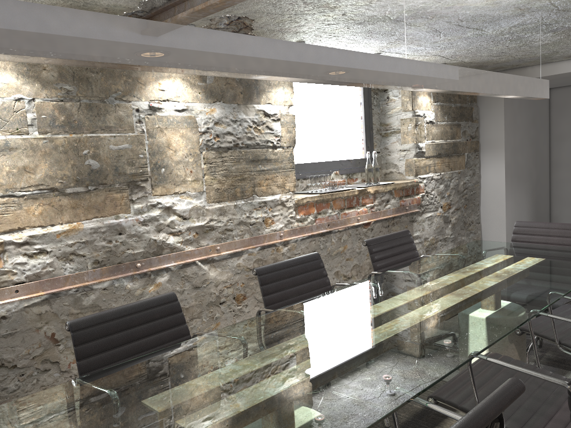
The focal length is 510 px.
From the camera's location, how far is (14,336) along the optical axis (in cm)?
250

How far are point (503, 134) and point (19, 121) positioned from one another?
4.87 meters

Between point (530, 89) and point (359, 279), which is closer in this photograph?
point (530, 89)

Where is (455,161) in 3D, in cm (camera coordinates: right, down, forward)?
(181, -56, 546)

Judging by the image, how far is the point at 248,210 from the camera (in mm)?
3499

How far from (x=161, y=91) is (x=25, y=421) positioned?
2.06m

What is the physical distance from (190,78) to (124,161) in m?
0.68

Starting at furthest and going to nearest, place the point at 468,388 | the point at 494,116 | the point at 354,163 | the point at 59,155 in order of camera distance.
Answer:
1. the point at 494,116
2. the point at 354,163
3. the point at 59,155
4. the point at 468,388

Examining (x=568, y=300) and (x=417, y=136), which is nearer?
(x=568, y=300)

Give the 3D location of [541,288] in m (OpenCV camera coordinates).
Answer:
(1.16, 0.34, 2.32)

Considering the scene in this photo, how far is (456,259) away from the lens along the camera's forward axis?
9.96 ft

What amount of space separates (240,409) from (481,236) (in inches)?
201

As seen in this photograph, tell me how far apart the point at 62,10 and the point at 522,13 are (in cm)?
288

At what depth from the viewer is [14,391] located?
2.50 m

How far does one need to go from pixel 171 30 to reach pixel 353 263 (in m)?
3.23

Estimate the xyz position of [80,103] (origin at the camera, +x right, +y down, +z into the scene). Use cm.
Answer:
(-107, -58, 269)

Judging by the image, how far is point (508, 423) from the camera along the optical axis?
1.73 m

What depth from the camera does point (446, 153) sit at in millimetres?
5312

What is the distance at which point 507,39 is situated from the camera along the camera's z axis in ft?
12.7

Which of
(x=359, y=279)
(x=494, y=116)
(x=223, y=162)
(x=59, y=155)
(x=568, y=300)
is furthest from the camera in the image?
(x=494, y=116)

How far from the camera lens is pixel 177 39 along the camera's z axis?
133 cm

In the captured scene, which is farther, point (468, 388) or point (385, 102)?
point (385, 102)

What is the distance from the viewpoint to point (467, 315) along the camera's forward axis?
2.03 m
